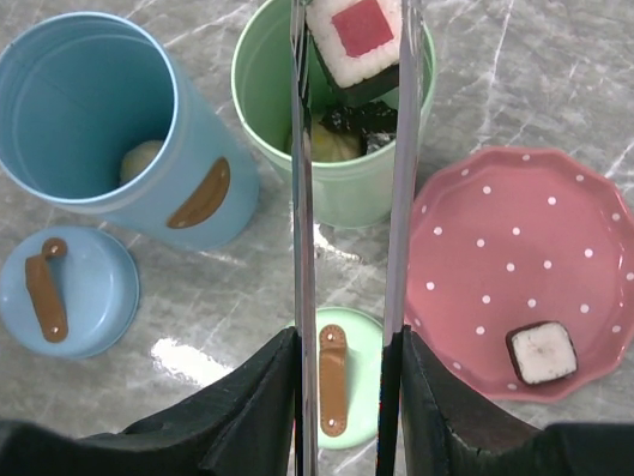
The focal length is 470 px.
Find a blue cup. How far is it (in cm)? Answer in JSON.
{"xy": [85, 86], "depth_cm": 29.2}
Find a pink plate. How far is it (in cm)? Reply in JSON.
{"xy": [525, 236], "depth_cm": 37.2}
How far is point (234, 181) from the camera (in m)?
0.329
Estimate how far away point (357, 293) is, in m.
0.384
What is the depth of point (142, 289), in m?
0.391
